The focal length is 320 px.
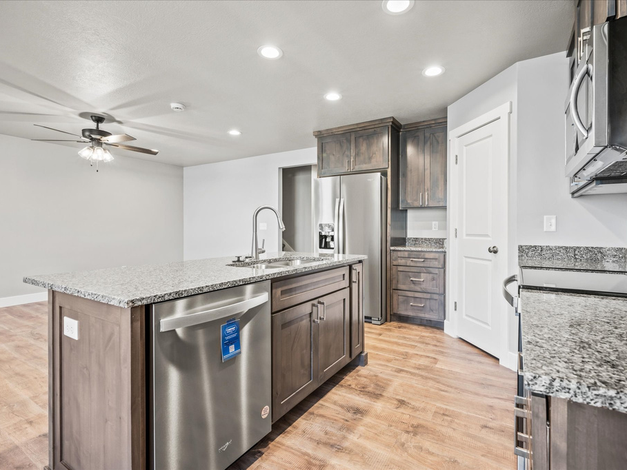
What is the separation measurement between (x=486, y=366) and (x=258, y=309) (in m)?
2.07

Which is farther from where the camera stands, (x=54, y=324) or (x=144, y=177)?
(x=144, y=177)

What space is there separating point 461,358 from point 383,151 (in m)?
2.42

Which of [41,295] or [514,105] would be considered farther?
[41,295]

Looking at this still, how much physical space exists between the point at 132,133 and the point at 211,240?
8.75ft

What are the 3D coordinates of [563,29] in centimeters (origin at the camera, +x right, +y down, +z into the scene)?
(168, -137, 209)

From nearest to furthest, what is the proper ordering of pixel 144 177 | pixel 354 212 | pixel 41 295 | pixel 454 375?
pixel 454 375 < pixel 354 212 < pixel 41 295 < pixel 144 177

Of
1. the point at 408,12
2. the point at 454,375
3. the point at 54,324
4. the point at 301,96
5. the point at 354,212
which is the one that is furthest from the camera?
the point at 354,212

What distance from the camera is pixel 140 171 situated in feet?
21.0

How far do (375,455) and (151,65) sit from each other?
3.19 metres

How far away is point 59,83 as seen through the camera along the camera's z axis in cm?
304

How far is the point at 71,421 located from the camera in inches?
55.1

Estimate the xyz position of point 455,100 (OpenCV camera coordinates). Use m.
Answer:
(1.48, -1.40, 3.29)

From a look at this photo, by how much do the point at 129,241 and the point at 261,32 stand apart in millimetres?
5340

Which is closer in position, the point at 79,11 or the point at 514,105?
the point at 79,11

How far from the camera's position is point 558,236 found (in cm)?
237

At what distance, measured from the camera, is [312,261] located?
242 cm

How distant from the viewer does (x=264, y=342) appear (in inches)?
63.5

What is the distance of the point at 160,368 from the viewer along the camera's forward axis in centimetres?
118

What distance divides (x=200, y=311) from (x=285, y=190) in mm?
5135

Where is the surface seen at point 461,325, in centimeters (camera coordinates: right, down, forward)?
(149, 91, 319)

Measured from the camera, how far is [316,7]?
1.98 m

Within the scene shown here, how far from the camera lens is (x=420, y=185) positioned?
394 centimetres
